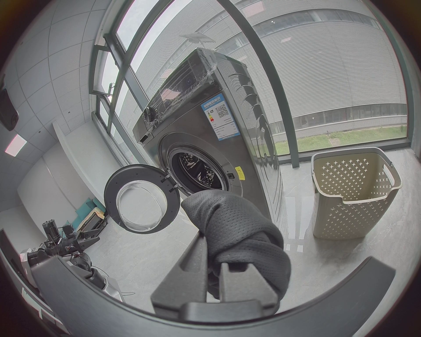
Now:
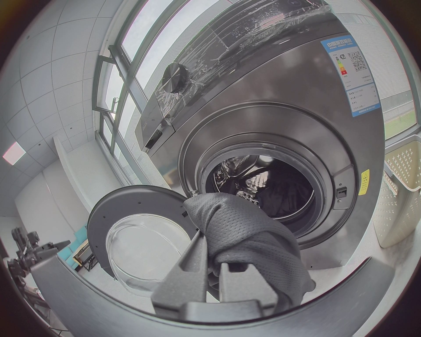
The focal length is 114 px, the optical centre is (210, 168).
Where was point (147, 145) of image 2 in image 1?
[140, 140]
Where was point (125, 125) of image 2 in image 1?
[119, 105]
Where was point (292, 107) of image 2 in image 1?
[194, 135]
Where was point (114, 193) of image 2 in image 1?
[122, 169]
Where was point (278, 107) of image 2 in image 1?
[189, 135]
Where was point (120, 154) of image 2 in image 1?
[116, 133]
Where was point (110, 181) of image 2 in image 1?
[107, 158]
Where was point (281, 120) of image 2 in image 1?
[192, 140]
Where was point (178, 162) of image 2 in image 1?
[158, 151]
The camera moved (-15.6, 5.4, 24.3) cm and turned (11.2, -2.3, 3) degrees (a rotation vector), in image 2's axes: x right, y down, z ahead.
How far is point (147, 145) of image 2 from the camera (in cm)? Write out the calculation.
Same point in image 1: (140, 140)
Lens distortion: too large to triangulate
Depth by eye ≈ 34.1 cm
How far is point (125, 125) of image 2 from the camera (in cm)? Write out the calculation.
Same point in image 1: (119, 105)
Lens distortion: too large to triangulate
Depth by eye ≈ 179.3 cm
